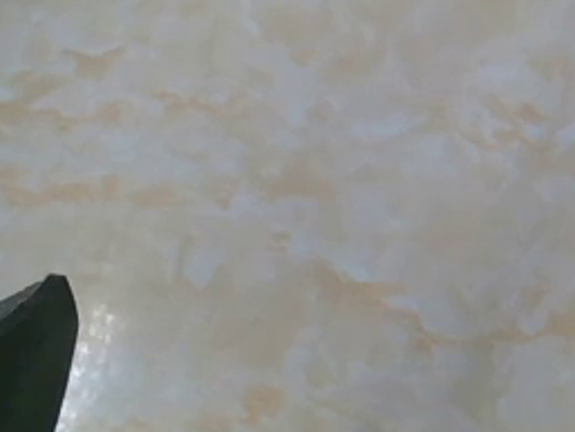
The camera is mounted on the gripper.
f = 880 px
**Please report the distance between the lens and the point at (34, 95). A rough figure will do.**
Approx. 37 centimetres.

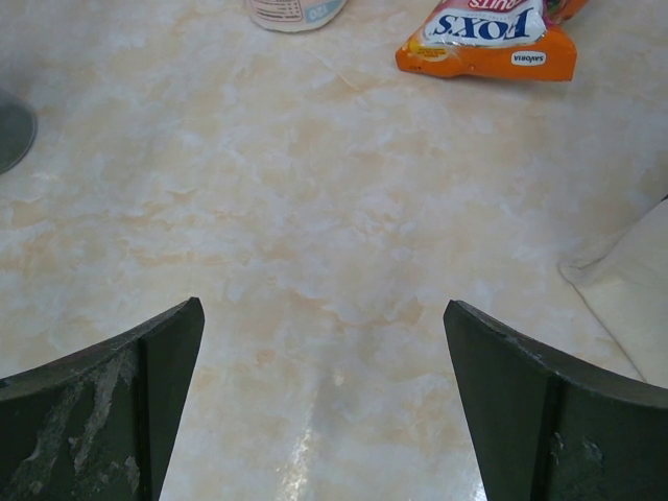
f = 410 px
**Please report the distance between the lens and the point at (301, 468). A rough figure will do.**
Approx. 27 centimetres.

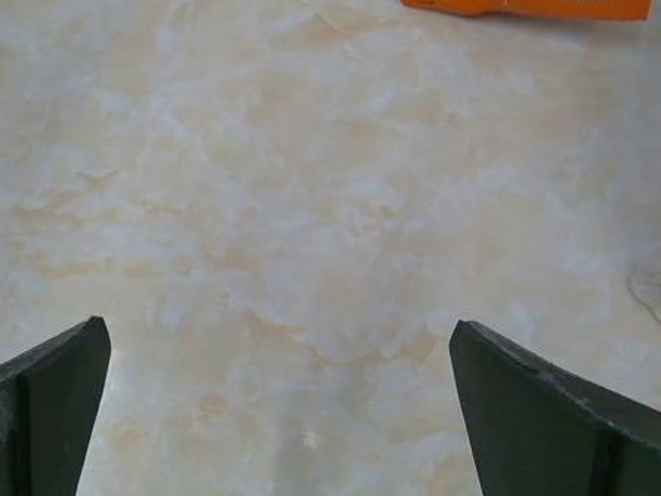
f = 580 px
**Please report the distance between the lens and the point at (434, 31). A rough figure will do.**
Approx. 36 centimetres.

